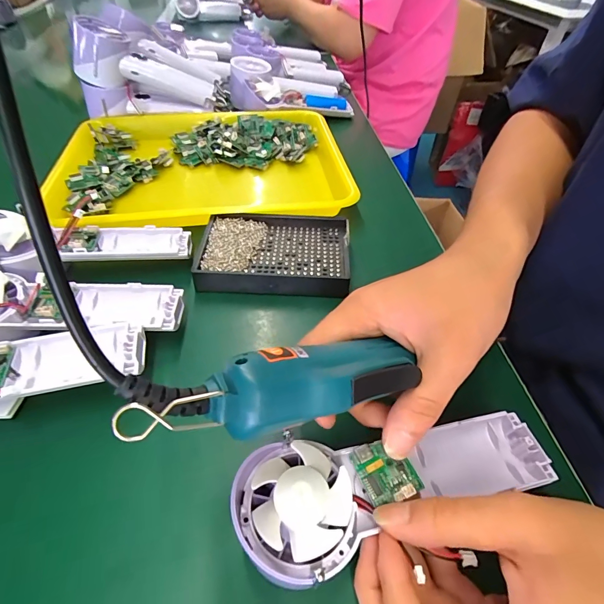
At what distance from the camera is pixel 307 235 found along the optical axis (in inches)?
13.86

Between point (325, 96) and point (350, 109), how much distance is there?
0.04 m

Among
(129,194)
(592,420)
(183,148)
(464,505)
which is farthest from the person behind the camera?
(183,148)

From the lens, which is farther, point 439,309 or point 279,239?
point 279,239

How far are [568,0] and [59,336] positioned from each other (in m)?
1.71

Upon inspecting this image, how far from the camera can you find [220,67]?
579 mm

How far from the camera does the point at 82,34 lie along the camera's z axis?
0.41 m

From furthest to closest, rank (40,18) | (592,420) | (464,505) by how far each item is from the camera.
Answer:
(40,18)
(592,420)
(464,505)

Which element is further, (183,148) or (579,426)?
(183,148)

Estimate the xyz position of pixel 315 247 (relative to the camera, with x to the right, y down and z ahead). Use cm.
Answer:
(1.3, -5.3, 34.1)

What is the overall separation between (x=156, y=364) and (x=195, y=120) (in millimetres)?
381

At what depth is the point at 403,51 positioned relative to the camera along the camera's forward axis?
33.07 inches

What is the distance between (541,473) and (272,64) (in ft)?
2.07

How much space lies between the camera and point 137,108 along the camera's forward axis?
48.3 centimetres

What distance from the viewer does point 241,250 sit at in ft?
1.08

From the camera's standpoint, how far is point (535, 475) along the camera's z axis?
0.20m

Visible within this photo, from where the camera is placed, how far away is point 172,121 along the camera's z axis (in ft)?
1.63

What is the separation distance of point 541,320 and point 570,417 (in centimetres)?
8.8

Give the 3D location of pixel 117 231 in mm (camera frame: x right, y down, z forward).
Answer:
(-172, -65, 330)

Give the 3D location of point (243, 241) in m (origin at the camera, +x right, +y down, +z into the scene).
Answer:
(-0.056, -0.058, 0.336)

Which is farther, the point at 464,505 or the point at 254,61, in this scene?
the point at 254,61

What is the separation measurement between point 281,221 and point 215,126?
22.1cm

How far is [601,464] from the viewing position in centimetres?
28.2
